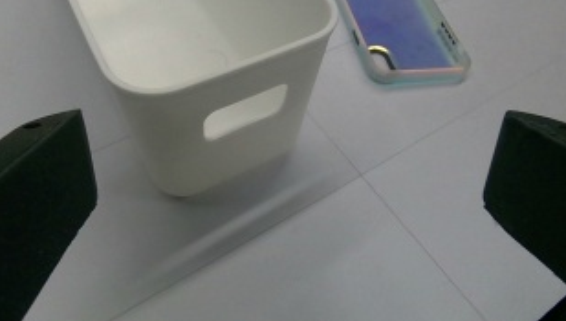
pixel (328,160) depth (centimeters) = 23.4
pixel (215,257) → pixel (343,232) length (centimeters) = 6.8
depth at pixel (215,257) (centimeters) = 19.7
depth order pixel (295,85) vs pixel (361,193) - farther = pixel (361,193)
pixel (240,277) z-depth (centimeters) = 19.2
pixel (235,79) depth value (centimeters) = 14.5
estimated depth of pixel (343,232) (centimeters) = 21.1
